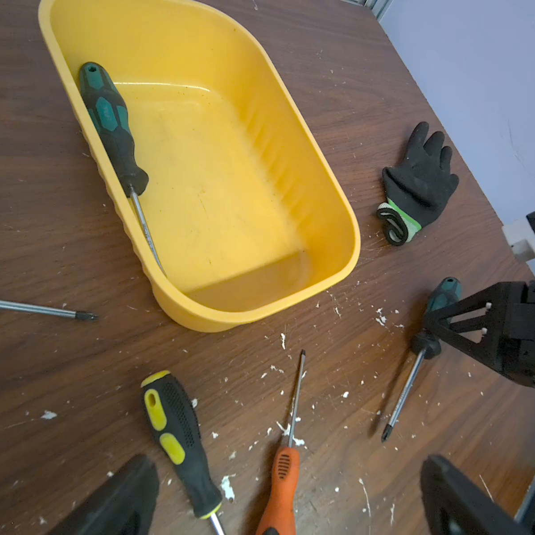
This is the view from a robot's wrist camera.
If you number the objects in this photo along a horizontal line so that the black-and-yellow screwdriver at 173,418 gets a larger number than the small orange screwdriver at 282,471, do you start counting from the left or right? right
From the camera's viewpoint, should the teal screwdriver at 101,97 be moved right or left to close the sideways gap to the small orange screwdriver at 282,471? right
